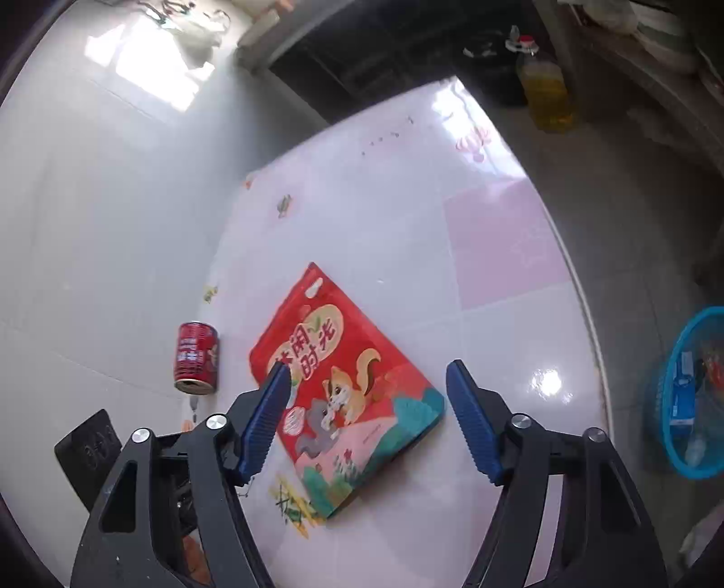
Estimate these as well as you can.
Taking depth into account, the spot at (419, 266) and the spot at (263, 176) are 507 millimeters apart.
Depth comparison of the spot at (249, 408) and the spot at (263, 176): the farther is the spot at (263, 176).
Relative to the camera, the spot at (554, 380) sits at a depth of 115 millimeters.
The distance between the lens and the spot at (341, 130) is 396 millimeters.
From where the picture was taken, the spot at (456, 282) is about 175 millimeters away.
